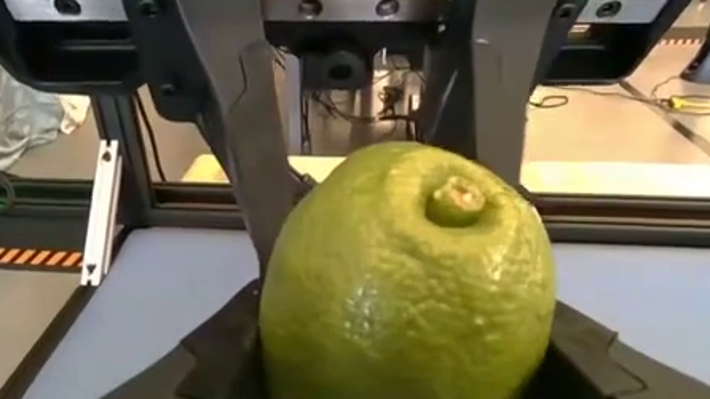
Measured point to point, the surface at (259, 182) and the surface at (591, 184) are 635 mm apart.
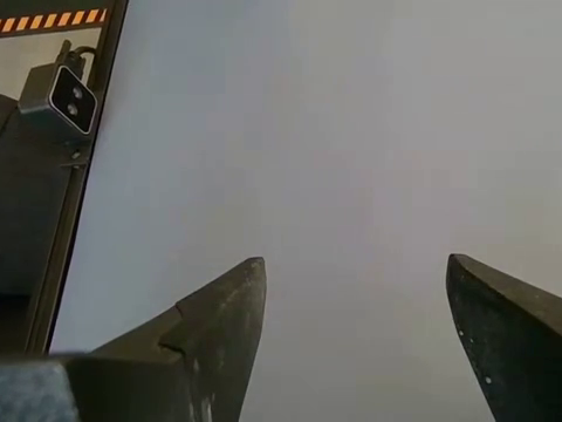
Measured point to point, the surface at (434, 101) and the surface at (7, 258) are 456 mm apart.
